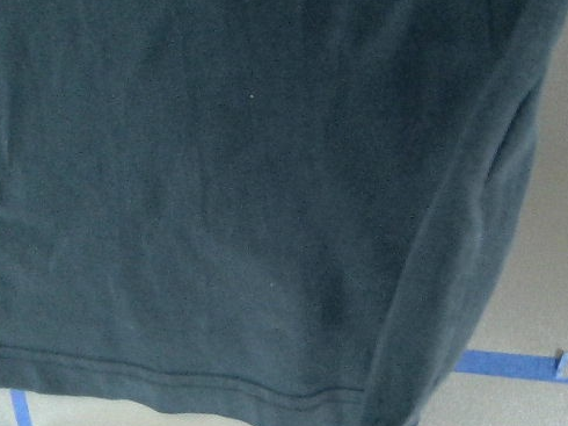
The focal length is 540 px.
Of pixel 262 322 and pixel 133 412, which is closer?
pixel 262 322

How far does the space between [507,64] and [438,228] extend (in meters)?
0.059

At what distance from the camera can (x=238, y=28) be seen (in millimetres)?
208

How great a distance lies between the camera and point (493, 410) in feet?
0.681

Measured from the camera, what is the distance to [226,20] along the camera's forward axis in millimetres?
209

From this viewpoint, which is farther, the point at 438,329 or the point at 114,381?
the point at 114,381

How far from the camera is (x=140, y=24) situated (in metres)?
0.221

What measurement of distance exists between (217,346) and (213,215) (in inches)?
2.41

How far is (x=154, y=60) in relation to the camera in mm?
222

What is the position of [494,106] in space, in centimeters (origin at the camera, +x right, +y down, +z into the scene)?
(7.1, -3.6, 18.1)

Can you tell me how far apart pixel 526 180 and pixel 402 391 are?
85 millimetres

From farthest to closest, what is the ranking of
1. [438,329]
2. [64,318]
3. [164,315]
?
[64,318]
[164,315]
[438,329]

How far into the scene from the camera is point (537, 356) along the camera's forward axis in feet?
0.649

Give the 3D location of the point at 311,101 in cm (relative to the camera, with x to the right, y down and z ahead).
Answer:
(1.0, -4.2, 20.5)

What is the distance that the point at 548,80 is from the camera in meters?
0.178

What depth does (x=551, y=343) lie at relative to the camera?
0.195m

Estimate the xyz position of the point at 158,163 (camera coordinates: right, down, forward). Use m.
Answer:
(-0.054, -0.021, 0.232)

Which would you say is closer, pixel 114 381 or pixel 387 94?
pixel 387 94

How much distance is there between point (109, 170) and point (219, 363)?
0.100 m

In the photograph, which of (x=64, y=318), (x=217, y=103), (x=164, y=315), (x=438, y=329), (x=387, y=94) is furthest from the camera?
(x=64, y=318)

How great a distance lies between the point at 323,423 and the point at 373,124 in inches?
5.11

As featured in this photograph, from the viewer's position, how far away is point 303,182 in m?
0.212

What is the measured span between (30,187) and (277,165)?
0.125m
